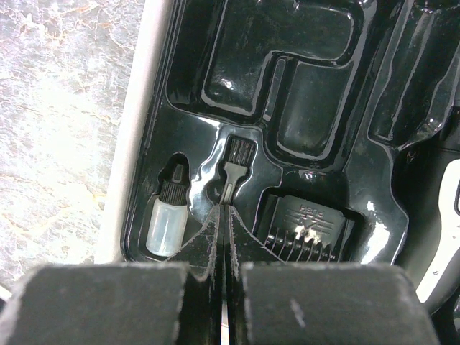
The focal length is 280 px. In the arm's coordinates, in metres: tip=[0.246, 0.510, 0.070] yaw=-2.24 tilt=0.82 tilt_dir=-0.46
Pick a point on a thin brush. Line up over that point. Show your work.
Thin brush: pixel (237, 164)
Going straight down, the gripper lands at: (241, 197)
Error right in the image ≈ 0.007 m
Error up in the image ≈ 0.026 m
Image right, in the arm's axes = (cos(yaw), sin(yaw)) = (cos(-2.24), sin(-2.24)) = (-0.620, -0.784)
Image up, in the arm's axes = (-sin(yaw), cos(yaw)) = (0.784, -0.620)
Move = error right × image right + error up × image up = 0.007 × (-0.620, -0.784) + 0.026 × (0.784, -0.620) = (0.016, -0.022) m
Target = tip + move = (0.246, 0.510) + (0.016, -0.022) = (0.262, 0.488) m
Distance to move = √(0.016² + (-0.022)²) = 0.027 m
Lined up before the move (within 0.02 m)? 0.027 ≥ 0.02, so no
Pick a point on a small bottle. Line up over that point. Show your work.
Small bottle: pixel (169, 213)
Going straight down, the gripper lands at: (241, 197)
Error right in the image ≈ -0.032 m
Error up in the image ≈ -0.002 m
Image right, in the arm's axes = (cos(yaw), sin(yaw)) = (cos(-2.24), sin(-2.24)) = (-0.620, -0.784)
Image up, in the arm's axes = (-sin(yaw), cos(yaw)) = (0.784, -0.620)
Move = error right × image right + error up × image up = -0.032 × (-0.620, -0.784) + (-0.002) × (0.784, -0.620) = (0.018, 0.026) m
Target = tip + move = (0.246, 0.510) + (0.018, 0.026) = (0.264, 0.536) m
Distance to move = √(0.018² + 0.026²) = 0.032 m
Lined up before the move (within 0.02 m)? 0.032 ≥ 0.02, so no
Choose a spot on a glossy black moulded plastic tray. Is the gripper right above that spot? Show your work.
Glossy black moulded plastic tray: pixel (336, 85)
Going straight down, the gripper lands at: (241, 197)
Error right in the image ≈ 0.060 m
Error up in the image ≈ 0.071 m
Image right, in the arm's axes = (cos(yaw), sin(yaw)) = (cos(-2.24), sin(-2.24)) = (-0.620, -0.784)
Image up, in the arm's axes = (-sin(yaw), cos(yaw)) = (0.784, -0.620)
Move = error right × image right + error up × image up = 0.060 × (-0.620, -0.784) + 0.071 × (0.784, -0.620) = (0.018, -0.091) m
Target = tip + move = (0.246, 0.510) + (0.018, -0.091) = (0.264, 0.419) m
Distance to move = √(0.018² + (-0.091)²) = 0.093 m
Lined up (within 0.02 m)? 0.093 ≥ 0.02, so no
